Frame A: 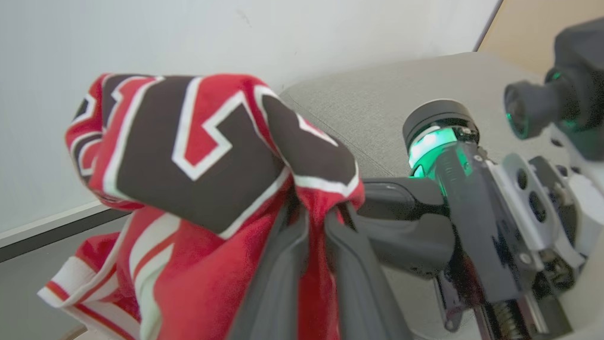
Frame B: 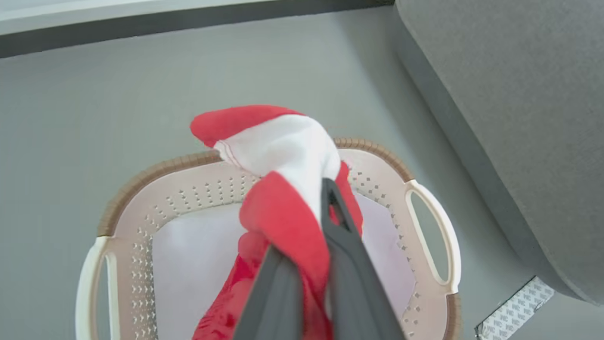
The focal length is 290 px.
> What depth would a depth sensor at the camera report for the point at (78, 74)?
42.4 centimeters.
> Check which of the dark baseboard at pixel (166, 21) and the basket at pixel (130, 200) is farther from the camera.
The dark baseboard.
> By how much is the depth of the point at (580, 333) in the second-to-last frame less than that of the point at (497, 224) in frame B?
40.6 centimeters.
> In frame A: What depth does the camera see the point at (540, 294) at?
9.2 centimeters.
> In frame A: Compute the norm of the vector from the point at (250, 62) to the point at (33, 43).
38.8 centimeters.
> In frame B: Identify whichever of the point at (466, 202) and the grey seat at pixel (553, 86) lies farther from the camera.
The point at (466, 202).
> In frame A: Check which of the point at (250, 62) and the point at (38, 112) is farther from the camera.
The point at (250, 62).
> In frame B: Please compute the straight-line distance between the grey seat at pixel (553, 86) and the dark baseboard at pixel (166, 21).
54.4 centimeters.
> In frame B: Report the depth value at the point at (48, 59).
42.2 centimeters.
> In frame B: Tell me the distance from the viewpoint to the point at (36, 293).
32.0 centimeters.
